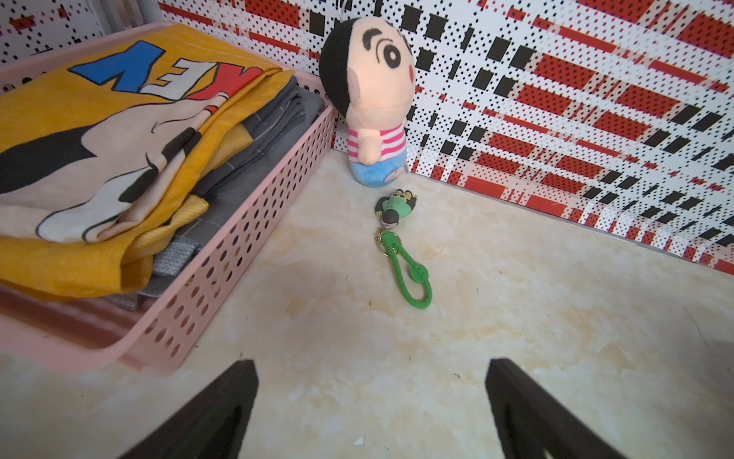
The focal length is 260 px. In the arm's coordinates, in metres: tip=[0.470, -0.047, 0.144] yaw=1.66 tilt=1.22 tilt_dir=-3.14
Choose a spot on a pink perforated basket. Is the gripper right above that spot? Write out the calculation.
Pink perforated basket: pixel (146, 348)
Going straight down, the gripper lands at: (330, 425)
Gap right in the image ≈ -0.113 m
Gap up in the image ≈ 0.024 m
Image right, in the arm's axes = (cos(yaw), sin(yaw)) = (cos(1.66), sin(1.66)) = (-0.089, 0.996)
Image up, in the arm's axes = (-sin(yaw), cos(yaw)) = (-0.996, -0.089)
Move = gap right * image right + gap up * image up = -0.113 * (-0.089, 0.996) + 0.024 * (-0.996, -0.089) = (-0.014, -0.115) m
Target = tip + move = (0.470, -0.047) + (-0.014, -0.115) = (0.456, -0.162) m
Length of the move = sqrt((-0.014)^2 + (-0.115)^2) = 0.116 m
Lined up (within 0.02 m)? 0.116 >= 0.02, so no
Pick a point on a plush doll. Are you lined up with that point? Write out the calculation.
Plush doll: pixel (365, 64)
Going straight down, the gripper lands at: (330, 425)
Gap right in the image ≈ -0.008 m (as if seen from straight overhead; perspective puts the point's pixel right of the landing spot)
Gap up in the image ≈ 0.243 m
Image right, in the arm's axes = (cos(yaw), sin(yaw)) = (cos(1.66), sin(1.66)) = (-0.089, 0.996)
Image up, in the arm's axes = (-sin(yaw), cos(yaw)) = (-0.996, -0.089)
Move = gap right * image right + gap up * image up = -0.008 * (-0.089, 0.996) + 0.243 * (-0.996, -0.089) = (-0.241, -0.030) m
Target = tip + move = (0.470, -0.047) + (-0.241, -0.030) = (0.229, -0.077) m
Length of the move = sqrt((-0.241)^2 + (-0.030)^2) = 0.243 m
Lined up (within 0.02 m)? 0.243 >= 0.02, so no
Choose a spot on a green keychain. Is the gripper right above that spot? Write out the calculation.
Green keychain: pixel (396, 206)
Going straight down, the gripper lands at: (330, 425)
Gap right in the image ≈ 0.058 m
Gap up in the image ≈ 0.207 m
Image right, in the arm's axes = (cos(yaw), sin(yaw)) = (cos(1.66), sin(1.66)) = (-0.089, 0.996)
Image up, in the arm's axes = (-sin(yaw), cos(yaw)) = (-0.996, -0.089)
Move = gap right * image right + gap up * image up = 0.058 * (-0.089, 0.996) + 0.207 * (-0.996, -0.089) = (-0.211, 0.039) m
Target = tip + move = (0.470, -0.047) + (-0.211, 0.039) = (0.259, -0.008) m
Length of the move = sqrt((-0.211)^2 + 0.039^2) = 0.215 m
Lined up (within 0.02 m)? 0.215 >= 0.02, so no
